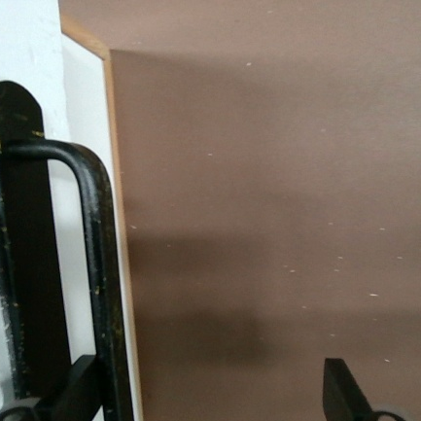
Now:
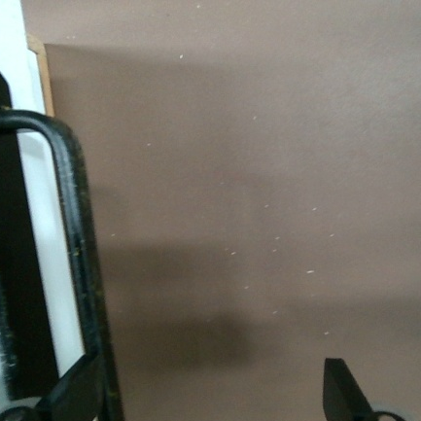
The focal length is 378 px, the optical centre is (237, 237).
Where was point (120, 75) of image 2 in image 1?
[183, 82]
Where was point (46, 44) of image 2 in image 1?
[112, 50]
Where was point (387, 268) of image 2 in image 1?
out of view
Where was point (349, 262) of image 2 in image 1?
[416, 287]
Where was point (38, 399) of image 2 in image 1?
on the gripper
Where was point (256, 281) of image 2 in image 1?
[314, 301]
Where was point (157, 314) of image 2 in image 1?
[208, 328]
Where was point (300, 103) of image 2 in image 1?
[373, 116]
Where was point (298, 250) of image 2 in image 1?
[361, 272]
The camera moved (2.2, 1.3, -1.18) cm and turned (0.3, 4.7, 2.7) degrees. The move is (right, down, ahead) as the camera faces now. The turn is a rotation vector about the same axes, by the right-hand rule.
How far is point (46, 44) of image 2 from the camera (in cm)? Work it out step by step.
In image 1: (112, 50)
Lens distortion: small
Without the rotation = (112, 50) rotated by (-0.3, -4.7, -2.7) degrees = (68, 53)
Shift in x = 68 − 46 = 22 px
Pixels from centre = 68 − 237 = -169 px
Depth = (focal length × move right − pixels from centre × move ahead) / shift = (378 × 2.2 − (-169) × (-1.18)) / 22 = (831.6 − 199.42) / 22 = 632.18 / 22 = 28.7 cm
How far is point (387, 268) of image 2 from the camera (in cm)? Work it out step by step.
In image 1: out of view, so can't triangulate
Estimated depth ≈ 29.4 cm
